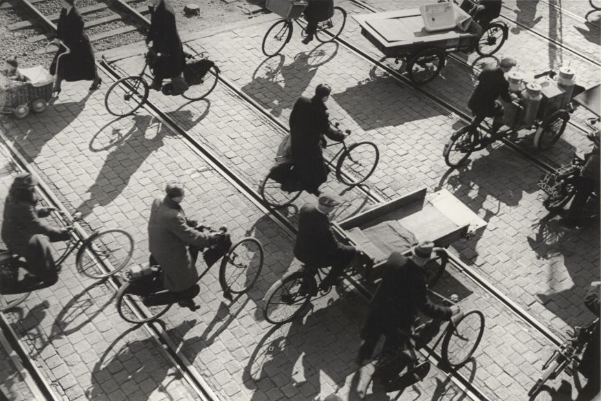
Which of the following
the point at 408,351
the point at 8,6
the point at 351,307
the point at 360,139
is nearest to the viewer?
the point at 408,351

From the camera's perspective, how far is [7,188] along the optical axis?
31.4ft

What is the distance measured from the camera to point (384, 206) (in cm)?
878

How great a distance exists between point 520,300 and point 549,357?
3.10 ft

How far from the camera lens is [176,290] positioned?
7.53m

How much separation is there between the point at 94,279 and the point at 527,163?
7.80 m

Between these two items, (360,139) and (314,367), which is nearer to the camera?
(314,367)

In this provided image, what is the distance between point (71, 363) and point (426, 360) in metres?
4.31

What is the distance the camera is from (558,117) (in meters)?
11.0

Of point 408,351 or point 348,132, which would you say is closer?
point 408,351

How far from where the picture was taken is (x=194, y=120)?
11.4 m

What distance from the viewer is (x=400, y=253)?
24.0 ft

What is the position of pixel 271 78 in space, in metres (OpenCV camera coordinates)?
(-0.59, -2.54, 12.59)

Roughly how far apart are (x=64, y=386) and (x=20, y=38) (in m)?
8.88

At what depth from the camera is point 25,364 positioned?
7367 millimetres

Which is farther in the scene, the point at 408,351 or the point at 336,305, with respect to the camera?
the point at 336,305

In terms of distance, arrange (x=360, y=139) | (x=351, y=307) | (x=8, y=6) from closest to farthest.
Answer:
(x=351, y=307), (x=360, y=139), (x=8, y=6)

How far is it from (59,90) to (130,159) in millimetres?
2283

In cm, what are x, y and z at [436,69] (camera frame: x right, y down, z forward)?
(289, -277, 1284)

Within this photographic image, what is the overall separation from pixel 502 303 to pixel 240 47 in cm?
797

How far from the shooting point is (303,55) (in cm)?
1334

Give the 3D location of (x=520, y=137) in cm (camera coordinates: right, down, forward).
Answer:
(426, -121, 1174)

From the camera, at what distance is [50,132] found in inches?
424
